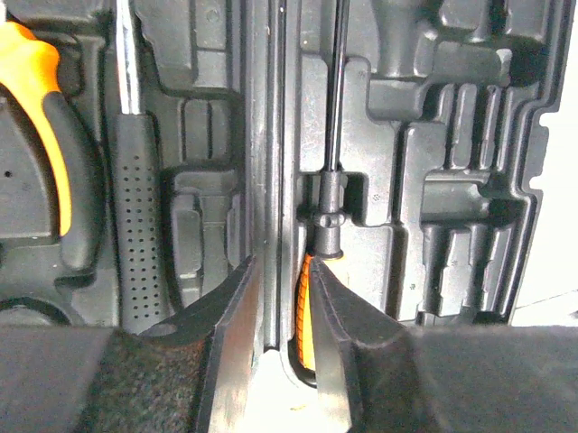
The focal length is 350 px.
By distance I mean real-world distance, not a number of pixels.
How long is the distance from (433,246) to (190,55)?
0.152 metres

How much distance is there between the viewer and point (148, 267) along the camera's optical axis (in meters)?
0.154

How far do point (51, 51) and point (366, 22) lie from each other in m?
0.131

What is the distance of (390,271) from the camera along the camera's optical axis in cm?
19.1

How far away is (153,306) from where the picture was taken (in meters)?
0.160

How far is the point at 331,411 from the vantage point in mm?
77

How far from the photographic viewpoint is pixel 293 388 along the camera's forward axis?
19.1cm

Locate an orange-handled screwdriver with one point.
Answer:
(306, 307)

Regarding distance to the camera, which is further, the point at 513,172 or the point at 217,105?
the point at 513,172

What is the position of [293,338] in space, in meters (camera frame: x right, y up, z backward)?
(0.001, -0.060, -0.179)

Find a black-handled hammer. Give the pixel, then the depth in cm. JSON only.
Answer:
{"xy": [135, 216], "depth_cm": 14.9}

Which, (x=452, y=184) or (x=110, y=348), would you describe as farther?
(x=452, y=184)

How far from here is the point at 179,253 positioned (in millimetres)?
154

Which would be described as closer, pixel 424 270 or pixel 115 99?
pixel 115 99

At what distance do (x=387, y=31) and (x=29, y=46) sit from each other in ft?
0.485

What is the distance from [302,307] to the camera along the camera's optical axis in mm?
175

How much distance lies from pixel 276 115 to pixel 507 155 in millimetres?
126

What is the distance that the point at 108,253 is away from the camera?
151mm

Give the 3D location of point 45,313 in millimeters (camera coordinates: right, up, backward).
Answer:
(-106, -40, -150)
